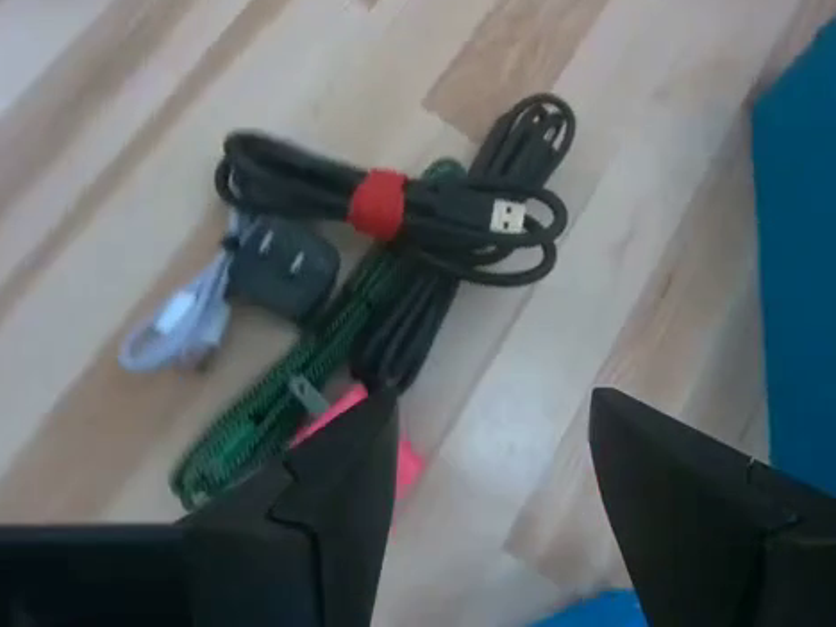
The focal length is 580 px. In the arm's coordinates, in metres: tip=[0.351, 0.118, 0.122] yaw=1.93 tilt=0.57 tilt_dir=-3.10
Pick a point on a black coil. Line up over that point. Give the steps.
Black coil: pixel (402, 209)
Where the gripper would land: (401, 414)
Offset right in the image ≈ -0.007 m
Offset up in the image ≈ 0.072 m
Image right, in the arm's axes = (cos(yaw), sin(yaw)) = (cos(1.93), sin(1.93)) = (-0.352, 0.936)
Image up, in the arm's axes = (-sin(yaw), cos(yaw)) = (-0.936, -0.352)
Move = offset right × image right + offset up × image up = -0.007 × (-0.352, 0.936) + 0.072 × (-0.936, -0.352) = (-0.065, -0.032) m
New position = tip + move = (0.351, 0.118) + (-0.065, -0.032) = (0.286, 0.086) m
Distance to move = √((-0.065)² + (-0.032)²) = 0.072 m
Lined up already (within 0.02 m)? 0.072 ≥ 0.02, so no
